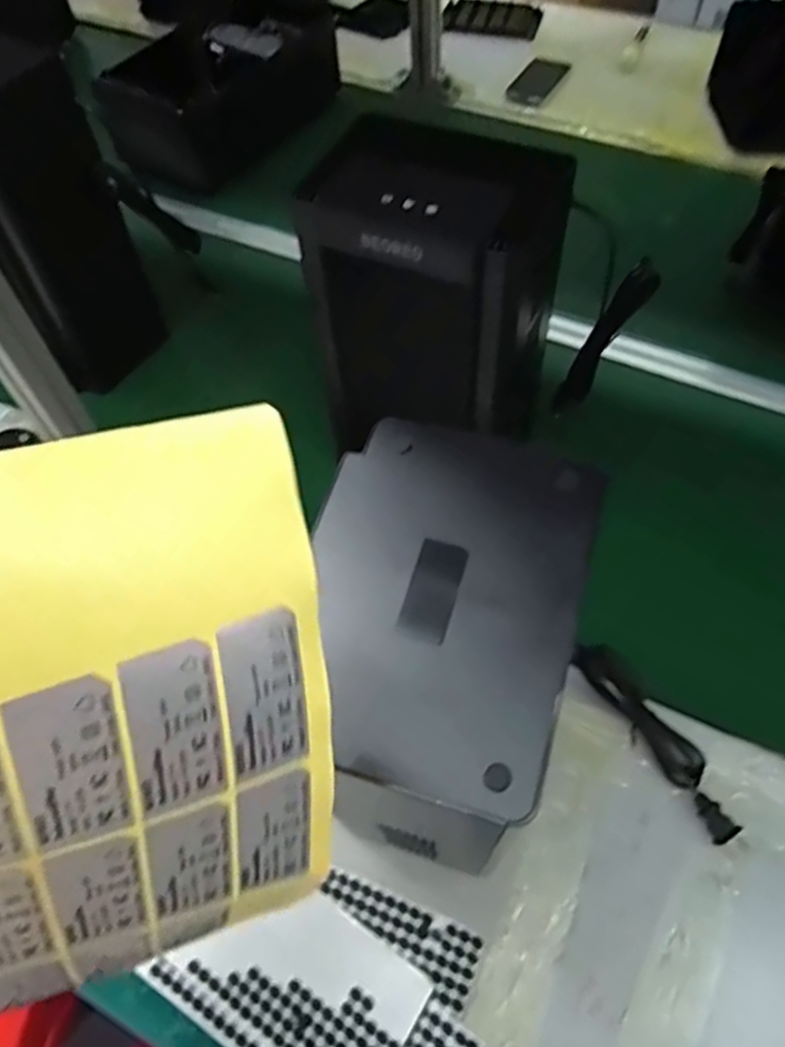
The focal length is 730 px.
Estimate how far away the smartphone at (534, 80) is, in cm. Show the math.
Opposite edges: (555, 61), (517, 104)
Physical size across the view ≈ 9.8 cm
Size in the image = √((555 - 517)² + (104 - 61)²) = 57 px
Distance from the camera = focal length · physical size / size in the image = 730 · 9.8 / 57 = 125.5 cm
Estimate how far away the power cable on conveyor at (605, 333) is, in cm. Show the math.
Opposite edges: (652, 266), (554, 413)
Physical size across the view ≈ 16.1 cm
Size in the image = √((652 - 554)² + (413 - 266)²) = 177 px
Distance from the camera = focal length · physical size / size in the image = 730 · 16.1 / 177 = 66.4 cm
